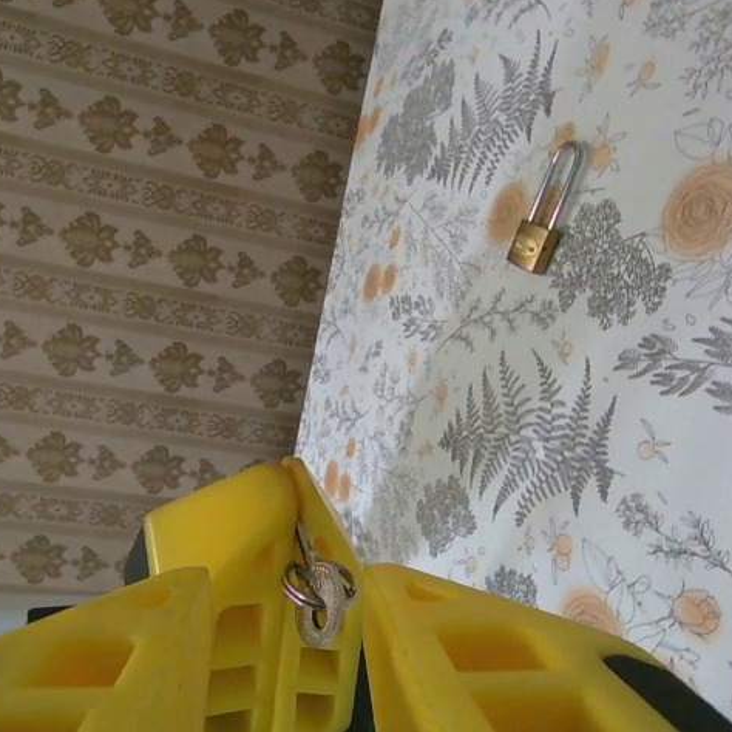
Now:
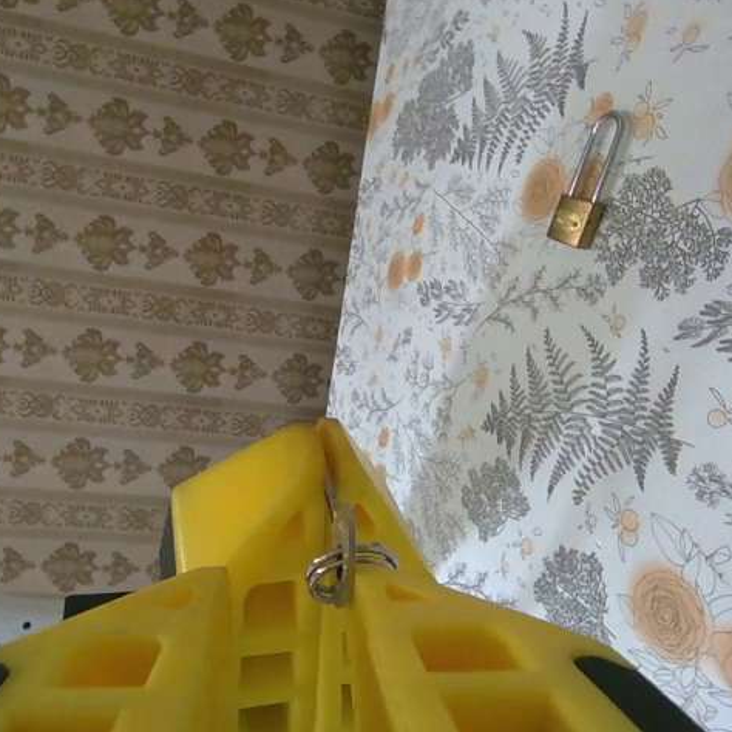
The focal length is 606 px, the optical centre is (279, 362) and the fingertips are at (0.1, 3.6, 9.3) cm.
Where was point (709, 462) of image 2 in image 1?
[637, 492]
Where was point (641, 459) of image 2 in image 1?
[578, 485]
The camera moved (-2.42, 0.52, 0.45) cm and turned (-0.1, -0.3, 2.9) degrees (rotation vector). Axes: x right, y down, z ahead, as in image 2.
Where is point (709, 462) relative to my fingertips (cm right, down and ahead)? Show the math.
Match in image 1: (637, 492)
Lens distortion: small
With the camera's turn undone = (637, 492) rotated by (0.1, 0.3, -2.9) degrees = (647, 473)
Parallax in x = 647 - 709 = -62 px
Pixels from centre = 647 - 279 = 368 px
Depth = (focal length × move right - pixels from centre × move ahead) / parallax = (606 × (-2.42) - 368 × 0.45) / (-62) = (-1466.52 - 165.6) / (-62) = -1632.12 / (-62) = 26.3 cm
Right of the camera ≈ 19.0 cm
Down from the camera ≈ 4.4 cm
Offset = (right, down, depth) - fingertips = (19.0, 4.4, 26.3) - (0.1, 3.6, 9.3) = (18.9, 0.8, 17.0) cm
Is that point where the fingertips would close? no
